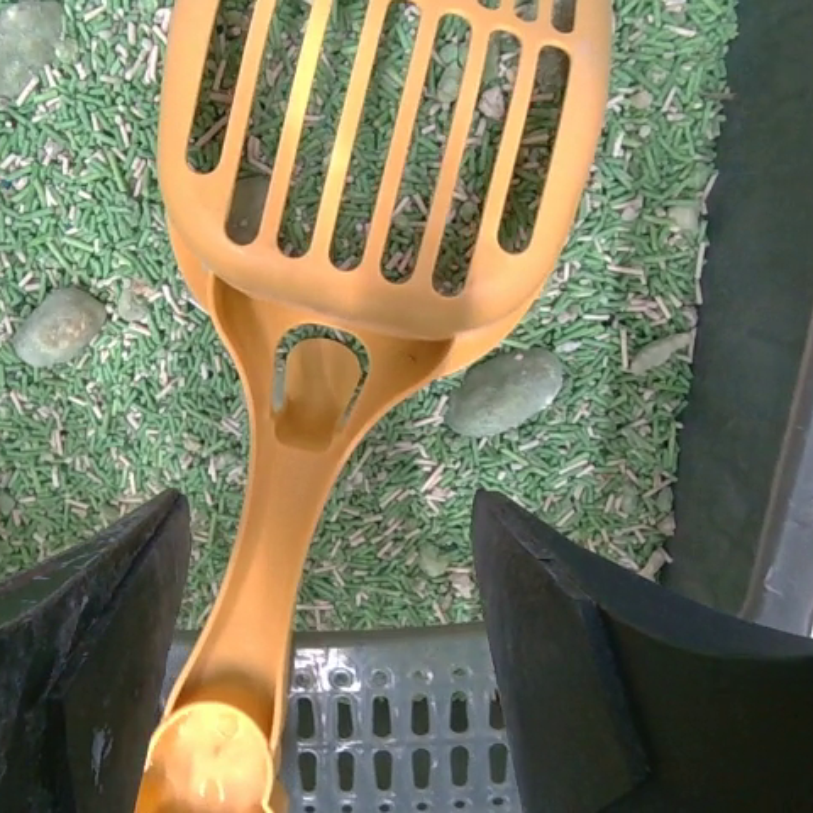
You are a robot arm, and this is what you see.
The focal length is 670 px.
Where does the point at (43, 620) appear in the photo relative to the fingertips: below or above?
below
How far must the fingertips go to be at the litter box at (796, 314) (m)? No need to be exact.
0.11
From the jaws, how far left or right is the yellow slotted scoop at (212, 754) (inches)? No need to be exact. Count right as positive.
-1
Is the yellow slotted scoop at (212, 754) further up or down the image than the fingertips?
down
